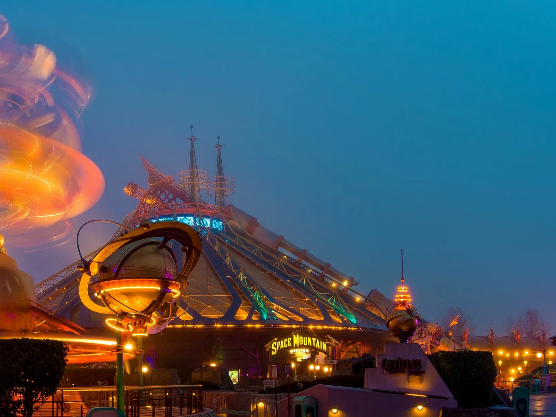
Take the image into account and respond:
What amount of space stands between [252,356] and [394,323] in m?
36.3

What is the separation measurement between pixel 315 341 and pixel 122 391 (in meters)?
49.0

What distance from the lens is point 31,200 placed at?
38075mm

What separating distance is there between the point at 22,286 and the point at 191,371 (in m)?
28.9

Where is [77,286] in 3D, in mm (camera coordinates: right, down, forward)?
(-19923, 7768, 77499)

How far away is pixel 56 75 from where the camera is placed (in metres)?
36.2

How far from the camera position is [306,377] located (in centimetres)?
6767

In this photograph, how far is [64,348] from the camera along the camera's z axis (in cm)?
1566

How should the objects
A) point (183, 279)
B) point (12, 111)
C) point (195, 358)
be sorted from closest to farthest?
point (183, 279) → point (12, 111) → point (195, 358)

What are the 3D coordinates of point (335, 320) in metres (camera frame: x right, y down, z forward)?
(5.12, 10.15, 71.64)

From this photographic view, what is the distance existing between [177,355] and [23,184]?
33402 mm

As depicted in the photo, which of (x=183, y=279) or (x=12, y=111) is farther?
(x=12, y=111)

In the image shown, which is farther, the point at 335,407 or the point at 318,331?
the point at 318,331

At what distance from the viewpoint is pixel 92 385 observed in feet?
145

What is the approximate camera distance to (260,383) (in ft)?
204

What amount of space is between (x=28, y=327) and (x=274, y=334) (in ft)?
119

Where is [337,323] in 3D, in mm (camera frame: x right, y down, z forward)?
(5321, 10278, 71020)

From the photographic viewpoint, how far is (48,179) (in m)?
37.4

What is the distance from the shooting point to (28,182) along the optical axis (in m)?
36.9

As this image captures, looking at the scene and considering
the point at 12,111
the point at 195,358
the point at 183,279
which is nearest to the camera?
the point at 183,279

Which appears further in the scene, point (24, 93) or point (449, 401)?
point (24, 93)

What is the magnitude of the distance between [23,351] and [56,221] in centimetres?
2654

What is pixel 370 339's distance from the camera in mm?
77722
